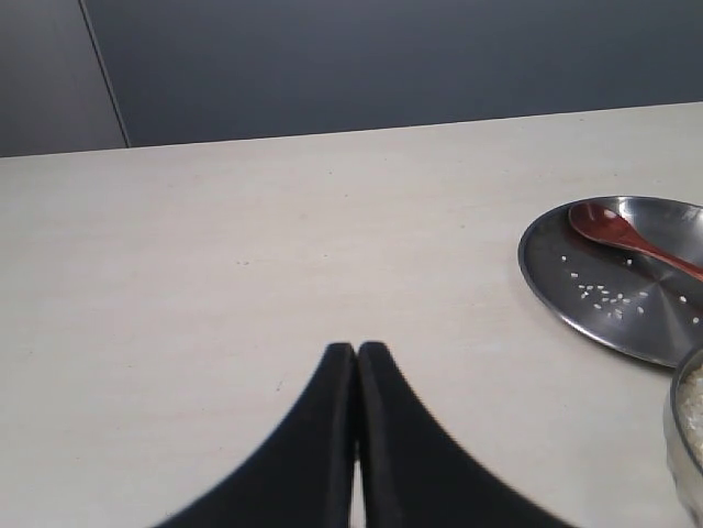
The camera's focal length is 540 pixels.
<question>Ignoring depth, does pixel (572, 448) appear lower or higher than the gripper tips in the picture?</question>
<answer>lower</answer>
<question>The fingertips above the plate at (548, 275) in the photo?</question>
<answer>no</answer>
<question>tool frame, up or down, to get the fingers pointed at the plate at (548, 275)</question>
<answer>down</answer>
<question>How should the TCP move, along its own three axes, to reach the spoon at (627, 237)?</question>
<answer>right 0.228 m; down 0.084 m; forward 0.321 m</answer>
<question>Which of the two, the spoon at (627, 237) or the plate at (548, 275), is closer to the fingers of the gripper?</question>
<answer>the plate</answer>
